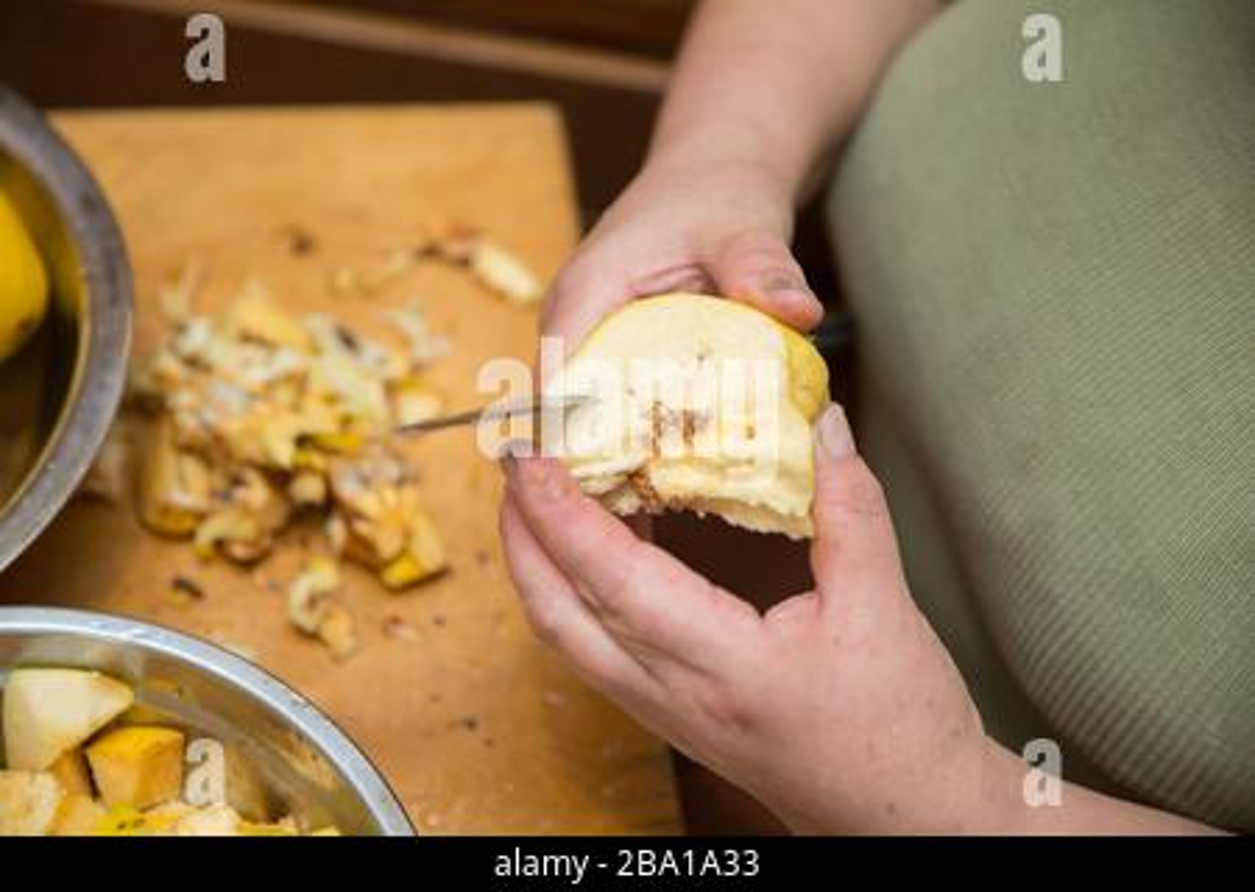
### Jaw opening for the peeled quince fruit at (695, 413)?
A. 49mm B. 31mm C. 77mm D. 19mm
C. 77mm

### width of the yellow fruit chunk at (138, 765)?
A. 15mm B. 27mm C. 49mm
B. 27mm

### What depth does the camera see the knife blade at (497, 413) at?
A. 647mm B. 1311mm
A. 647mm

